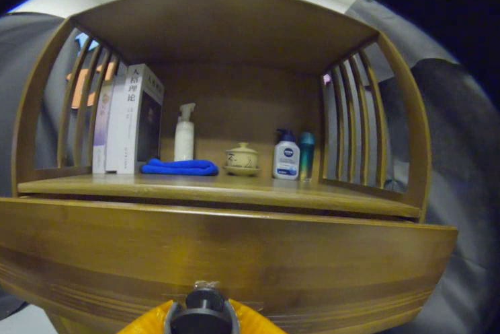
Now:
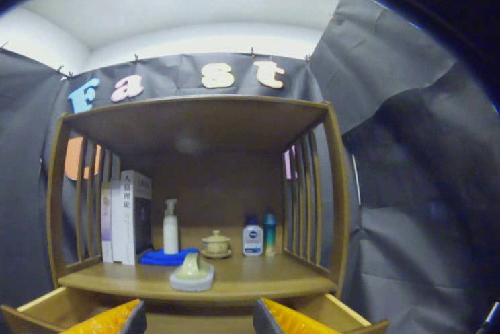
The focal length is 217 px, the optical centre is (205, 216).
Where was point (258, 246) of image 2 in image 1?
[293, 168]
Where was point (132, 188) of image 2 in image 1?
[140, 81]
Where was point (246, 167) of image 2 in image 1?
[280, 82]
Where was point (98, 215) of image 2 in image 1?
[92, 117]
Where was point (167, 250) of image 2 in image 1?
[178, 160]
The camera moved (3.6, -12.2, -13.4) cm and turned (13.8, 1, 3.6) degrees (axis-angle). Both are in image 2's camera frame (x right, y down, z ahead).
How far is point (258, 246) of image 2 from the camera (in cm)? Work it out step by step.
Match in image 1: (293, 168)
Lens distortion: too large to triangulate
Estimated depth ≈ 62.6 cm
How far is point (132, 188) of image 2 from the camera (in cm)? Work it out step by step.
Match in image 1: (140, 81)
Lens distortion: too large to triangulate
Estimated depth ≈ 51.8 cm
